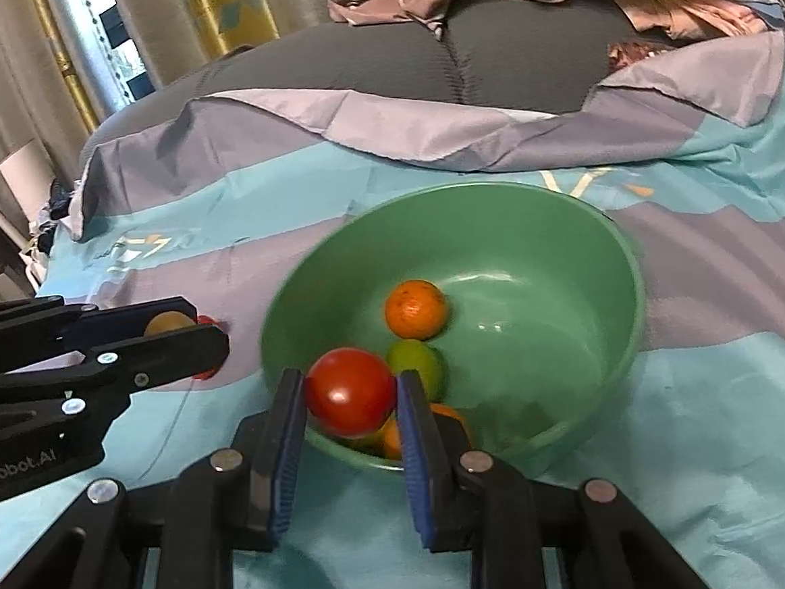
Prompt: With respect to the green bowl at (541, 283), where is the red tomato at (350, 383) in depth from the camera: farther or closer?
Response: closer

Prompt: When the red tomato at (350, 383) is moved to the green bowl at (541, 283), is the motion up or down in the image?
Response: up

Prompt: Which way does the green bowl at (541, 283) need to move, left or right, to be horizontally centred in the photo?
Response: left

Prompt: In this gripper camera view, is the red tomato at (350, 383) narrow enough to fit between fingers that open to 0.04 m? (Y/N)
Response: Y

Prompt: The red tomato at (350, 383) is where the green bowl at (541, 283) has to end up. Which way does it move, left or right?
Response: left

